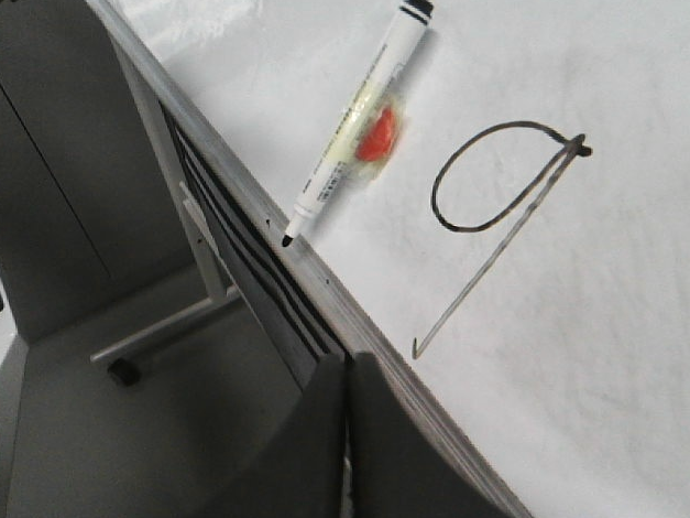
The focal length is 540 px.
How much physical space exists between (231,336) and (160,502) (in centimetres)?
39.2

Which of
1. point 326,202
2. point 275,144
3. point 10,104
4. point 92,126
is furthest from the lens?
point 92,126

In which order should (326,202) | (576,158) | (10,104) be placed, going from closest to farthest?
(576,158)
(326,202)
(10,104)

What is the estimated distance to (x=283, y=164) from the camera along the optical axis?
333mm

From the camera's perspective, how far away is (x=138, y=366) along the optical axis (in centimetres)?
133.6

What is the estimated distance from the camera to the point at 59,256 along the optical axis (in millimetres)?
1249

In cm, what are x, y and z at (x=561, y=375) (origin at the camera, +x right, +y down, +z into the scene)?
(8.3, 4.5, 20.8)

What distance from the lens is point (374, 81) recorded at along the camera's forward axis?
0.256 meters

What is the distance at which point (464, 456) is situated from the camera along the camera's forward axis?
229mm

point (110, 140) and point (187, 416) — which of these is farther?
point (187, 416)

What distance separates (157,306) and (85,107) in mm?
582

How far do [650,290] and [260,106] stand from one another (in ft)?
0.846

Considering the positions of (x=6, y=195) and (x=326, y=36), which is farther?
(x=6, y=195)

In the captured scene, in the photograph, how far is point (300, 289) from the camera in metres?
0.305

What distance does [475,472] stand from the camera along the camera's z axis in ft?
0.736

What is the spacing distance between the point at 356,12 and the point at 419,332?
182 mm

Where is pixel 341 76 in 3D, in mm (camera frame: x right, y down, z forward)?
(-2, -103, 304)

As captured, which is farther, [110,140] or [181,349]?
[181,349]

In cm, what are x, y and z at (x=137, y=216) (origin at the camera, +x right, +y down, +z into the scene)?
(-48.1, -9.8, 125.6)

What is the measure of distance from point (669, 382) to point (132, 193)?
119.3 cm

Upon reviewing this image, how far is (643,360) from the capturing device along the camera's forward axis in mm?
190

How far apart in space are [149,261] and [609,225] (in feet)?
4.289

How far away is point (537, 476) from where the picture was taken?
0.211 metres
